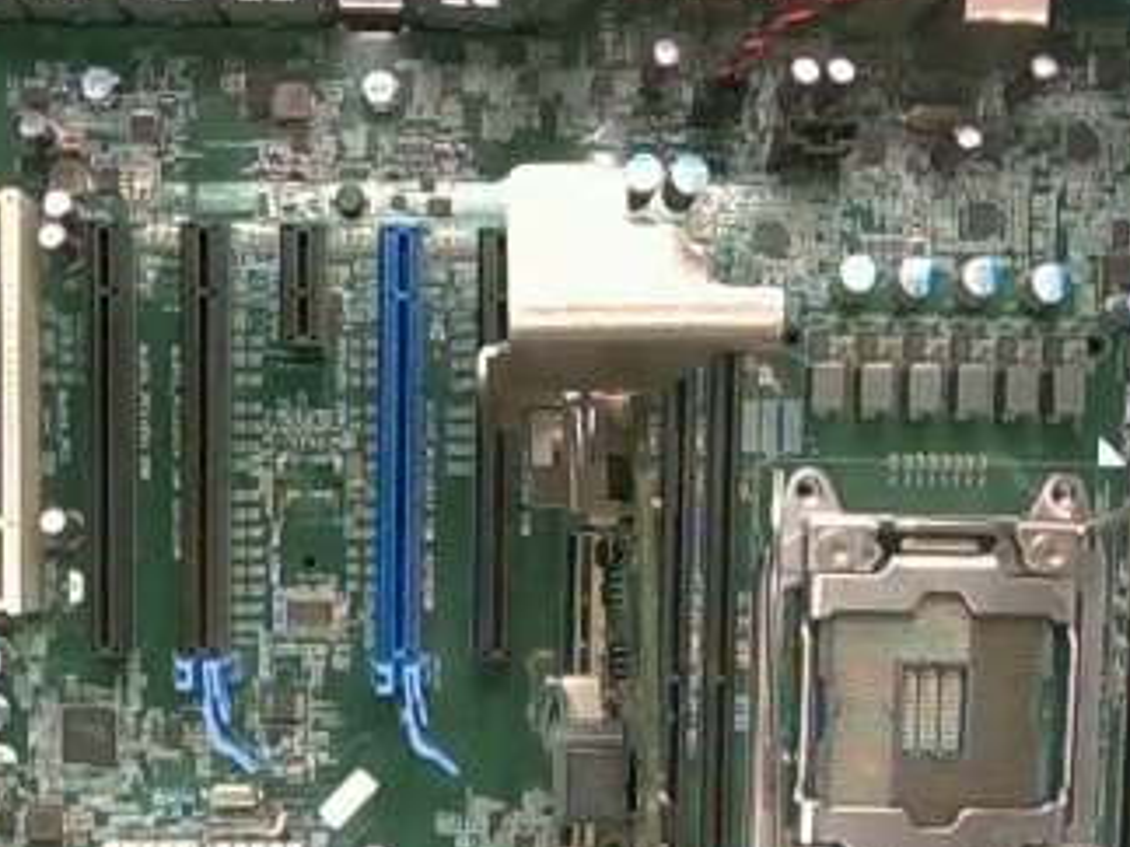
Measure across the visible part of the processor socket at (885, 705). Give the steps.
Actual size: about 7.5 cm
Edges: (757, 704), (1097, 709)
Size in pixels = sqrt((1097 - 757)^2 + (709 - 704)^2) = 340 px
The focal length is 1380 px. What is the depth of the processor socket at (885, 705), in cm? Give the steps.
Depth = focal length * actual size / size in pixels = 1380 * 7.5 / 340 = 30.4 cm
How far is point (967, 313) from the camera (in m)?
0.292
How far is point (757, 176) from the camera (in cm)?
29.0
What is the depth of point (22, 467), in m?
0.279
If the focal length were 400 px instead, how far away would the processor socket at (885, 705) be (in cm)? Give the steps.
Depth = focal length * actual size / size in pixels = 400 * 7.5 / 340 = 8.8 cm
